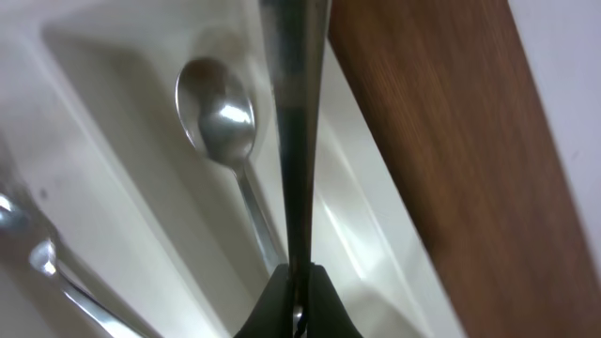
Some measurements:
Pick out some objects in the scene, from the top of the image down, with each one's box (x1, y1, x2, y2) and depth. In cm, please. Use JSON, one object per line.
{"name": "white plastic tray", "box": [0, 0, 463, 338], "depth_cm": 16.8}
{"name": "silver metal spoon", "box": [176, 58, 285, 274], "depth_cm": 19.2}
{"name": "silver metal spoon", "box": [0, 193, 144, 338], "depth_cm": 17.3}

